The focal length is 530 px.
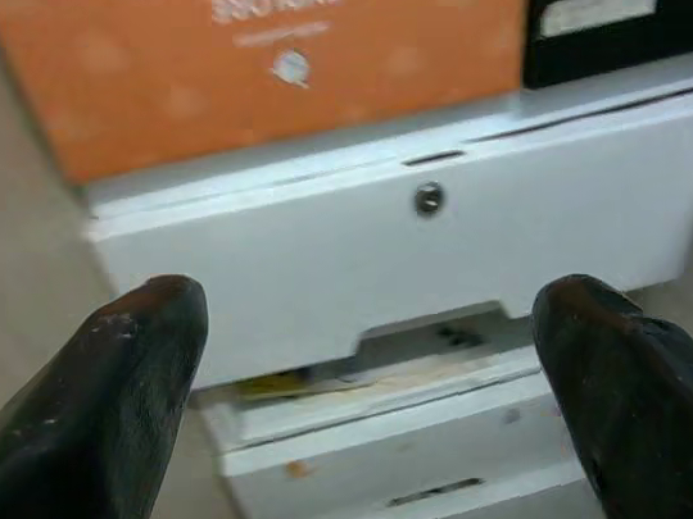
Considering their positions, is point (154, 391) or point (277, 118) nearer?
point (154, 391)

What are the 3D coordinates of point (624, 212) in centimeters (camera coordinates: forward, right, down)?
(39.4, 20.9, -3.5)

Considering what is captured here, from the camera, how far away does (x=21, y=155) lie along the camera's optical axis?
28.6 centimetres

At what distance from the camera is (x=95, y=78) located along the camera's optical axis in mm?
284

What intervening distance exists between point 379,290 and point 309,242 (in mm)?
70

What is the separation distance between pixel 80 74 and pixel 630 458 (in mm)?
307

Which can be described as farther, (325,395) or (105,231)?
(325,395)

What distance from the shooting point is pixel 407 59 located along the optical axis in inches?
12.42

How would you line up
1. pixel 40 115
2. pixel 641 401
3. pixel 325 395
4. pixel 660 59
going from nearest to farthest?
pixel 641 401, pixel 40 115, pixel 660 59, pixel 325 395

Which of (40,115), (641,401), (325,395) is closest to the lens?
(641,401)

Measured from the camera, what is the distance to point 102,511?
0.060m

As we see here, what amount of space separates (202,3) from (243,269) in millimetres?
165

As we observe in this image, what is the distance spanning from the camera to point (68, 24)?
0.880 feet

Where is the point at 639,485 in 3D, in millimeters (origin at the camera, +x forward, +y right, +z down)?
(68, 39, 30)

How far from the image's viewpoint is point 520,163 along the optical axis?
1.157 ft

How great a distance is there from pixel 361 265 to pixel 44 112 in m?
0.217

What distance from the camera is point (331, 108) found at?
323mm

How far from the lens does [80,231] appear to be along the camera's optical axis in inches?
12.76

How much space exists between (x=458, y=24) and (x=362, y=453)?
0.403 m

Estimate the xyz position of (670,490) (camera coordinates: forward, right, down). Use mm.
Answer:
(63, 39, 28)

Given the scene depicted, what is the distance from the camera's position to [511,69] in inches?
12.99

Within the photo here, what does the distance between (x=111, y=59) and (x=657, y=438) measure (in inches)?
11.91
